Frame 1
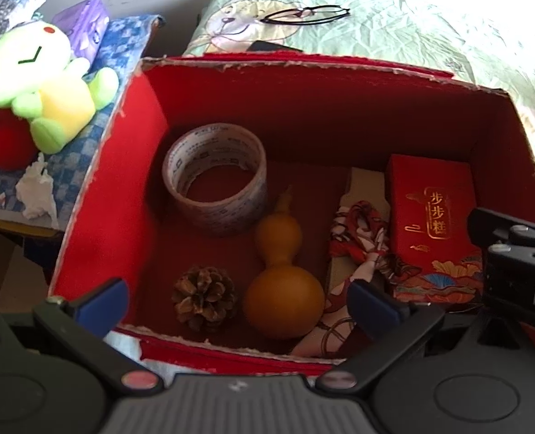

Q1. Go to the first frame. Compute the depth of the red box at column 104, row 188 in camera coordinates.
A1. 19.8 cm

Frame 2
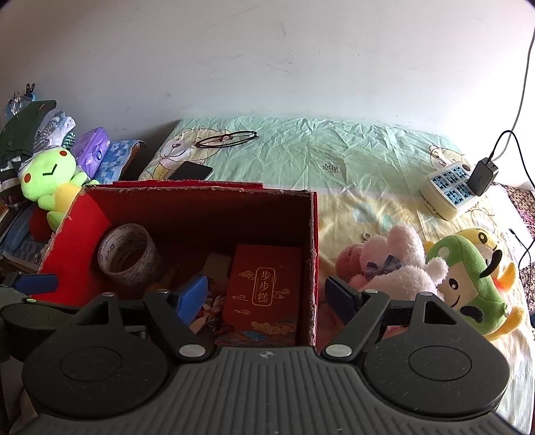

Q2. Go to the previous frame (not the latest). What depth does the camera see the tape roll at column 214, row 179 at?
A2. 32.3 cm

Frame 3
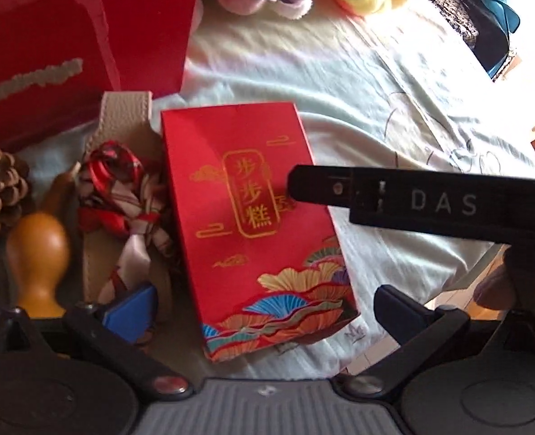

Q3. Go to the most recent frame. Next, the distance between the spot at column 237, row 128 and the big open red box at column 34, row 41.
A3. 11.7 cm

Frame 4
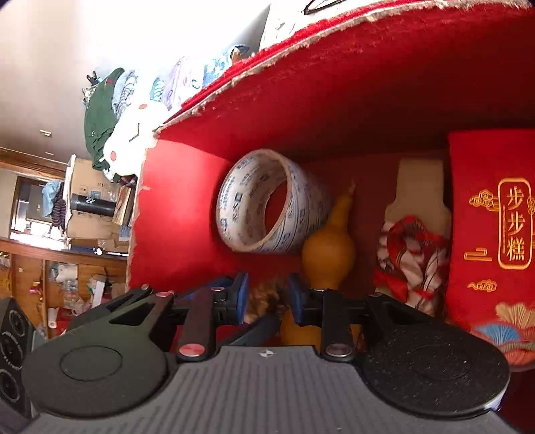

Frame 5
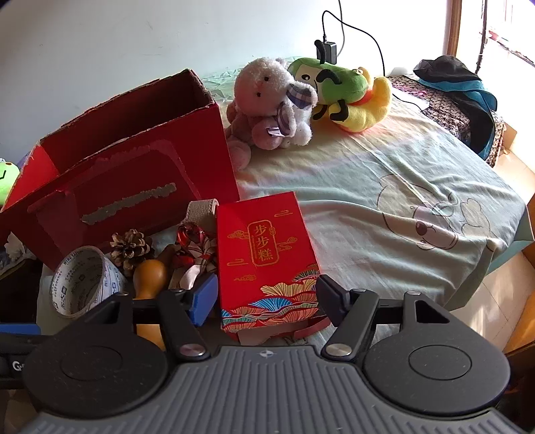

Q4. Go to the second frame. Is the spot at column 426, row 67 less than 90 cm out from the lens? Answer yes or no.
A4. yes

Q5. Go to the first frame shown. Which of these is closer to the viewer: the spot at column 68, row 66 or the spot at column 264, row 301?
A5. the spot at column 264, row 301

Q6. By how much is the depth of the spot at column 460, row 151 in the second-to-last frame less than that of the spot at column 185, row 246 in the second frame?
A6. 23.4 cm

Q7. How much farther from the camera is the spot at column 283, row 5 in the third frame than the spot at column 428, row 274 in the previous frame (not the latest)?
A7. 11.6 cm

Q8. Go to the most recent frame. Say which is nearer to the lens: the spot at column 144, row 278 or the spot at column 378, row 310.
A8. the spot at column 378, row 310

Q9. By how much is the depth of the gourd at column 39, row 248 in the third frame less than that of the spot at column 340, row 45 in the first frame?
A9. 27.9 cm

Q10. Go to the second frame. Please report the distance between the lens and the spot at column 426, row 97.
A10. 47.1 cm

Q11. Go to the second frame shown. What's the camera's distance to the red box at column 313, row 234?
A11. 21.1 cm

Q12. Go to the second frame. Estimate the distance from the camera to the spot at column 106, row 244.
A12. 29.4 cm

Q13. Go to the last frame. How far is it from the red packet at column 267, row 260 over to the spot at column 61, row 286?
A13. 22.5 cm

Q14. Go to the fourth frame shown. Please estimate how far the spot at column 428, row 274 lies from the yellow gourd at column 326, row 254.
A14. 7.1 cm

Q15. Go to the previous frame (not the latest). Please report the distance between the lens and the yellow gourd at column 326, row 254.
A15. 16.5 cm

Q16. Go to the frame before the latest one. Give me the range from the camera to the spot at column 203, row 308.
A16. 7.8 cm

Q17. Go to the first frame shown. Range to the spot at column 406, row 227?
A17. 24.9 cm

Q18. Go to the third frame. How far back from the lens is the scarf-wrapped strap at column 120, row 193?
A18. 15.0 cm

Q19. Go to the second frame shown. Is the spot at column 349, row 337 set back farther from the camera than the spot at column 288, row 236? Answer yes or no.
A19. no

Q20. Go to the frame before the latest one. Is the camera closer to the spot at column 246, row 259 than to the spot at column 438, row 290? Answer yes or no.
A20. no

